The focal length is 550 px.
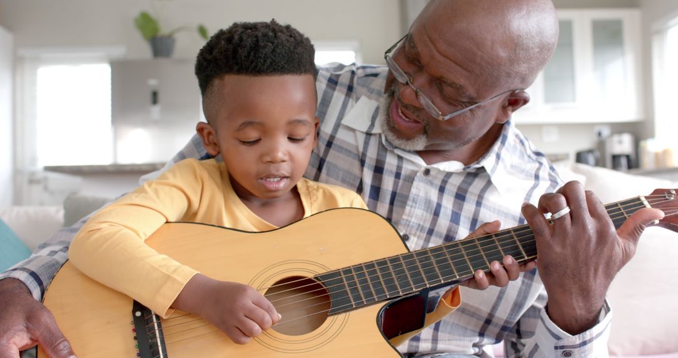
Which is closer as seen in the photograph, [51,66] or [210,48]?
[210,48]

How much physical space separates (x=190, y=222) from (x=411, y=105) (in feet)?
1.98

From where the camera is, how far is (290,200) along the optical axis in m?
1.29

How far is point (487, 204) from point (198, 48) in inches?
191

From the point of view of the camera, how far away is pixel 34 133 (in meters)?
5.73

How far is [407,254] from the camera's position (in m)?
1.06

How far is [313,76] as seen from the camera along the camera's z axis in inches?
50.0

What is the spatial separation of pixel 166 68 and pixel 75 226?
4184 mm

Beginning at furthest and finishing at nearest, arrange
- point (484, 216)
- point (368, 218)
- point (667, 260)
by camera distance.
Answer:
point (667, 260) → point (484, 216) → point (368, 218)

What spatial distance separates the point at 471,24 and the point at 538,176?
17.5 inches

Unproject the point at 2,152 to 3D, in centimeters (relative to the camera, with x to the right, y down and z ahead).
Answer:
(-331, -26, 544)

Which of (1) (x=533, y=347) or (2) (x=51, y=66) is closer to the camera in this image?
(1) (x=533, y=347)

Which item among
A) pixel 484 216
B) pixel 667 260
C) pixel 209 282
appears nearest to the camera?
pixel 209 282

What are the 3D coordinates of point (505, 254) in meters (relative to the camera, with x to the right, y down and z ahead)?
(0.32, 0.15, 1.07)

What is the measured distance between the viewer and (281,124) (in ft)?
3.71

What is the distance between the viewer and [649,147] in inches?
186

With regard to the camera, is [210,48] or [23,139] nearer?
[210,48]

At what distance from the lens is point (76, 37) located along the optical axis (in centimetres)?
570

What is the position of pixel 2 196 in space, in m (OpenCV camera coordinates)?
(-3.33, 0.17, 5.47)

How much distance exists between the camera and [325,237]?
1082 mm

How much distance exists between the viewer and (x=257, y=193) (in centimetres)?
119

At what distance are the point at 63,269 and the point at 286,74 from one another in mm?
573

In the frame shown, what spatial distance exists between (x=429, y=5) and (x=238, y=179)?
69cm
